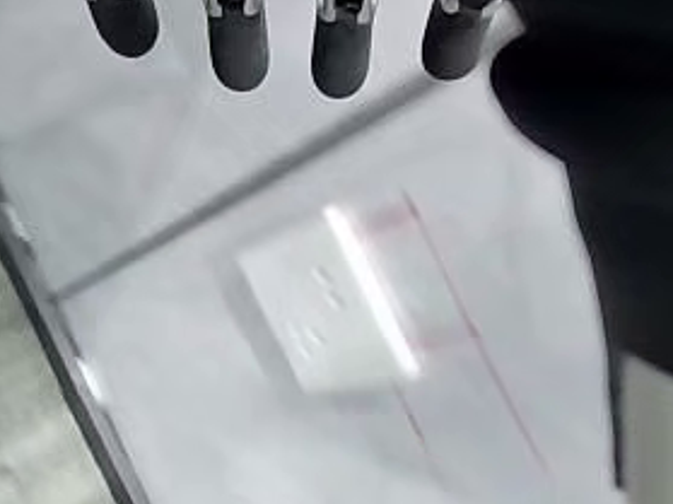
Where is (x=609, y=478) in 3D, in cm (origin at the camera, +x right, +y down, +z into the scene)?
(10.7, 8.9, 31.4)

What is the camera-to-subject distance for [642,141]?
0.064 metres

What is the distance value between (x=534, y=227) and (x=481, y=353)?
6.9 cm

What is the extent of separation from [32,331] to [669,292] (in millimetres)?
654

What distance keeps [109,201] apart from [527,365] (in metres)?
0.299

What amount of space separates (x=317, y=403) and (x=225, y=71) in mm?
277

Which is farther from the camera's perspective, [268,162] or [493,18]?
[268,162]

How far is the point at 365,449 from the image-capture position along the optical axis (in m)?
0.412

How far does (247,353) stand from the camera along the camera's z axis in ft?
1.479

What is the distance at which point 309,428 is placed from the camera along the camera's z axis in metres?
0.437

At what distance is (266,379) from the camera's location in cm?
44.9

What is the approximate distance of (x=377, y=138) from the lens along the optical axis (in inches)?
12.58

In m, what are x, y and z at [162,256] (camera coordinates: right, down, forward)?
(-0.110, 0.003, 0.475)

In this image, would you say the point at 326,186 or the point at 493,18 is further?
the point at 326,186

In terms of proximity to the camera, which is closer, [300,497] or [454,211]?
[454,211]

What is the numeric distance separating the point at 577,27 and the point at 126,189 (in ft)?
1.438

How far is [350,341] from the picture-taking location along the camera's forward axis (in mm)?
384

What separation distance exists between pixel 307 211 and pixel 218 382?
17.2 cm

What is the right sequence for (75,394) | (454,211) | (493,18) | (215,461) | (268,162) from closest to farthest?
(493,18)
(454,211)
(268,162)
(215,461)
(75,394)

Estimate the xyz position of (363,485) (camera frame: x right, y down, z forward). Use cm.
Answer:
(1.4, 12.7, 42.7)

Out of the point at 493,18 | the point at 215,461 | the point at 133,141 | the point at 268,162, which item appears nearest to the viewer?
the point at 493,18

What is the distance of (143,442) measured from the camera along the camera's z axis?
596 mm

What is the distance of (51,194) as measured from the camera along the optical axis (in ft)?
1.782
